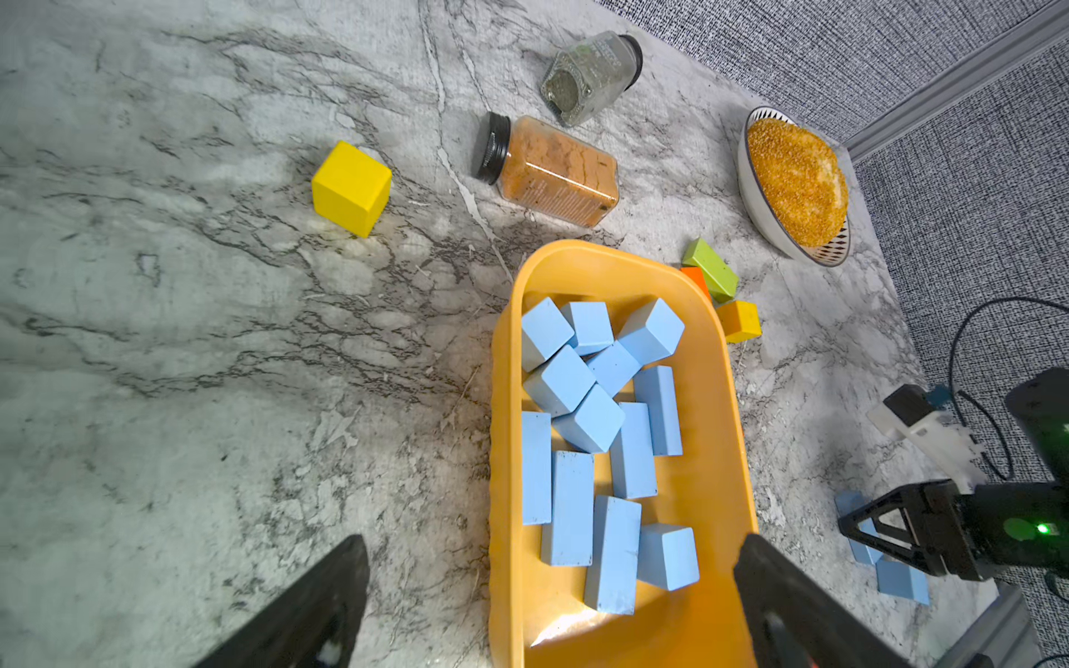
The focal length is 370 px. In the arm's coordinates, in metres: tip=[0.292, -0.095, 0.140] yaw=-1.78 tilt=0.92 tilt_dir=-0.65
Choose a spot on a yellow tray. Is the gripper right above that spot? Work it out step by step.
Yellow tray: pixel (685, 627)
Spot straight below the gripper: (429, 514)
Offset right in the image ≈ 0.161 m
Offset up in the image ≈ -0.067 m
Image right, in the arm's axes = (cos(yaw), sin(yaw)) = (cos(-1.78), sin(-1.78)) = (-0.208, -0.978)
Image up, in the arm's axes = (-sin(yaw), cos(yaw)) = (0.978, -0.208)
Move = offset right × image right + offset up × image up = 0.161 × (-0.208, -0.978) + (-0.067) × (0.978, -0.208) = (-0.099, -0.144) m
Goal = tip + move = (0.292, -0.095) + (-0.099, -0.144) = (0.193, -0.239) m
Distance to move = √((-0.099)² + (-0.144)²) = 0.175 m
Lined up (within 0.02 m)? 0.175 ≥ 0.02, so no
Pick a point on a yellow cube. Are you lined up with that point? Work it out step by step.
Yellow cube: pixel (351, 182)
Spot straight below the gripper: (429, 514)
Offset right in the image ≈ -0.063 m
Offset up in the image ≈ 0.156 m
Image right, in the arm's axes = (cos(yaw), sin(yaw)) = (cos(-1.78), sin(-1.78)) = (-0.208, -0.978)
Image up, in the arm's axes = (-sin(yaw), cos(yaw)) = (0.978, -0.208)
Move = offset right × image right + offset up × image up = -0.063 × (-0.208, -0.978) + 0.156 × (0.978, -0.208) = (0.166, 0.029) m
Goal = tip + move = (0.292, -0.095) + (0.166, 0.029) = (0.458, -0.066) m
Distance to move = √(0.166² + 0.029²) = 0.169 m
Lined up (within 0.02 m)? 0.169 ≥ 0.02, so no
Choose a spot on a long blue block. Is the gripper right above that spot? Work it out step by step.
Long blue block: pixel (655, 381)
Spot straight below the gripper: (429, 514)
Offset right in the image ≈ 0.146 m
Offset up in the image ≈ 0.079 m
Image right, in the arm's axes = (cos(yaw), sin(yaw)) = (cos(-1.78), sin(-1.78)) = (-0.208, -0.978)
Image up, in the arm's axes = (-sin(yaw), cos(yaw)) = (0.978, -0.208)
Move = offset right × image right + offset up × image up = 0.146 × (-0.208, -0.978) + 0.079 × (0.978, -0.208) = (0.047, -0.159) m
Goal = tip + move = (0.292, -0.095) + (0.047, -0.159) = (0.339, -0.254) m
Distance to move = √(0.047² + (-0.159)²) = 0.166 m
Lined up (within 0.02 m)? 0.166 ≥ 0.02, so no
